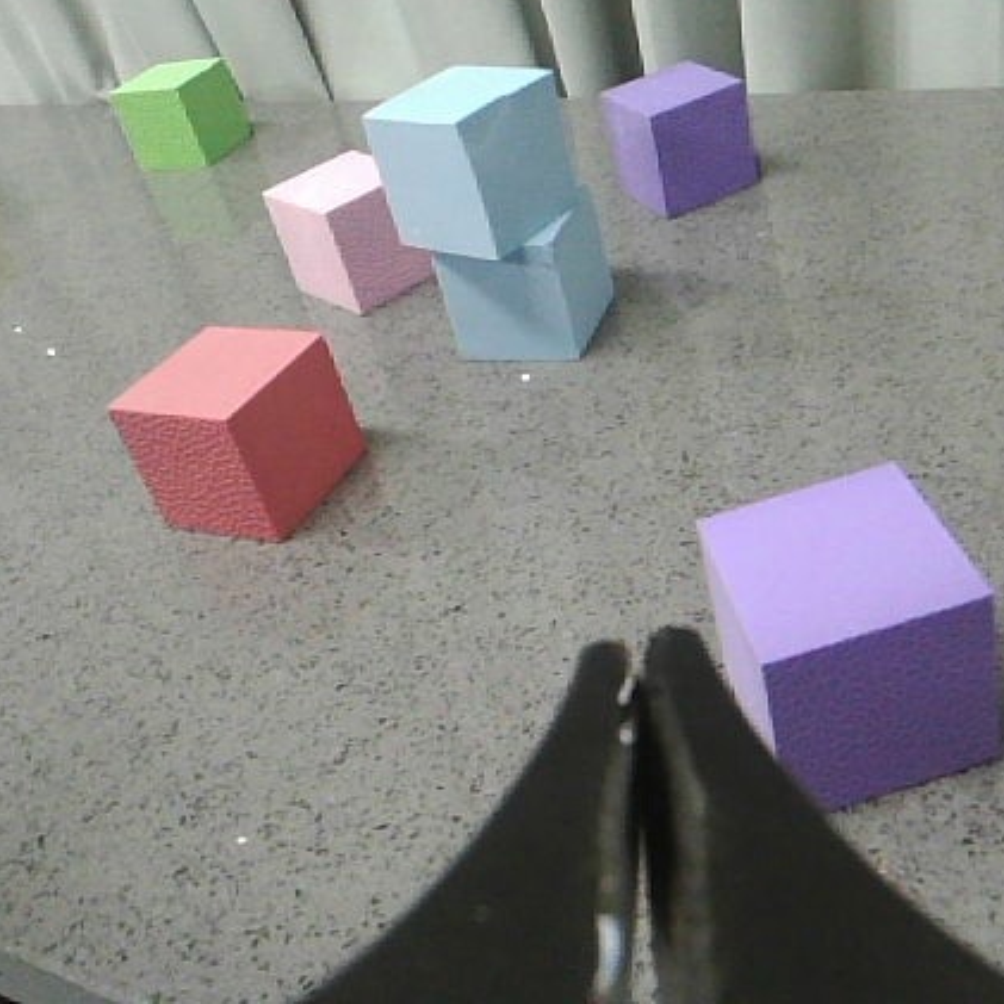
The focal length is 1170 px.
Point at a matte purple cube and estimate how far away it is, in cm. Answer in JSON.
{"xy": [854, 611], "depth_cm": 29.3}
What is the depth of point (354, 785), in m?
0.356
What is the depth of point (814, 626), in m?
0.292
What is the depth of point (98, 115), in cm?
103.9
